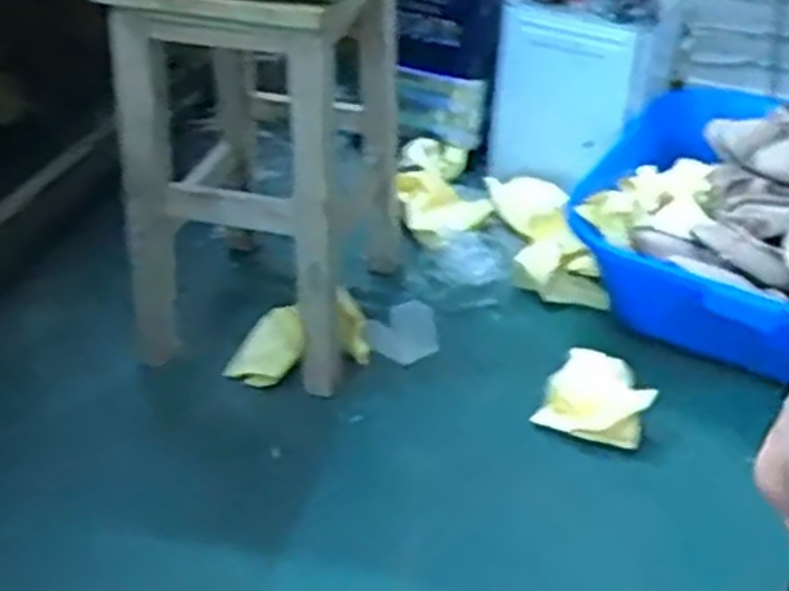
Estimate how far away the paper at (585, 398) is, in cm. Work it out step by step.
Endpoints: (550, 375), (647, 409)
True span ≈ 12.3 cm
Span in pixels = √((647 − 550)² + (409 − 375)²) = 103 px
Focal length ≈ 970 px
Depth = focal length × true span / span in pixels = 970 × 12.3 / 103 = 115.8 cm
